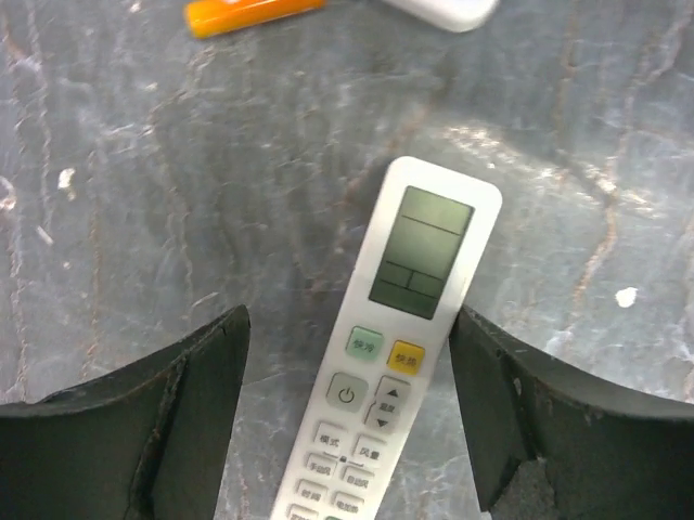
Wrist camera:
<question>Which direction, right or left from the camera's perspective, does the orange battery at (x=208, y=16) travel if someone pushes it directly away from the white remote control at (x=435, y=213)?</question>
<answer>left</answer>
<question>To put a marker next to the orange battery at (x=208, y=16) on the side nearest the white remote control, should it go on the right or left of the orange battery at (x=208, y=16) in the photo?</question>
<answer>right</answer>
